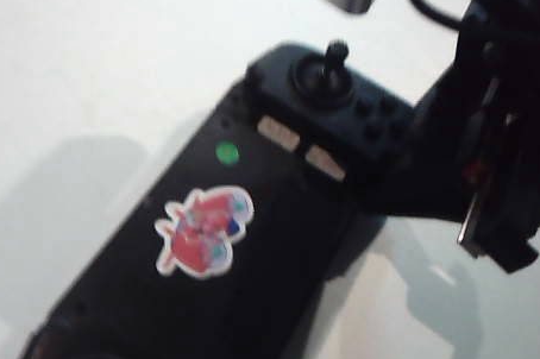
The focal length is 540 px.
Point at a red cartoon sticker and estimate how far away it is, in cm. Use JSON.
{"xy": [205, 227], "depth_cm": 21.4}
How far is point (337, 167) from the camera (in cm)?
24.2
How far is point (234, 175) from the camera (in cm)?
22.7
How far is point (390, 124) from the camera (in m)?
0.248
